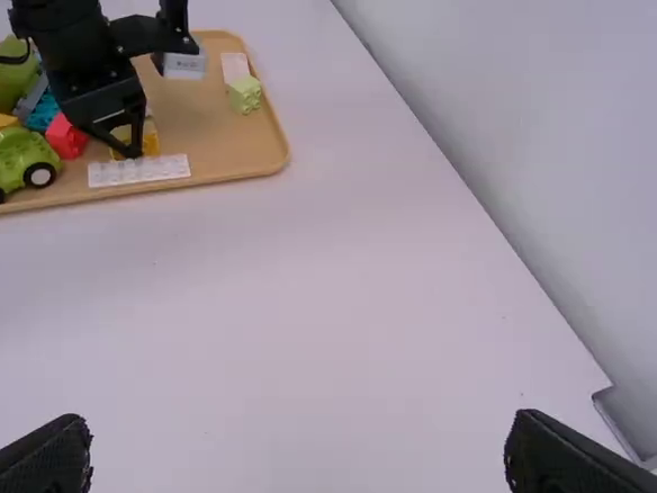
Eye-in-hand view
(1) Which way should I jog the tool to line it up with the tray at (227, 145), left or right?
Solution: left
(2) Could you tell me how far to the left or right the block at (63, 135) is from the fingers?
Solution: left 22.6 cm
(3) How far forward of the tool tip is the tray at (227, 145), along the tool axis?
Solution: approximately 42.3 cm
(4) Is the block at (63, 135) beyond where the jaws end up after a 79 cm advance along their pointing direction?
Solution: nope
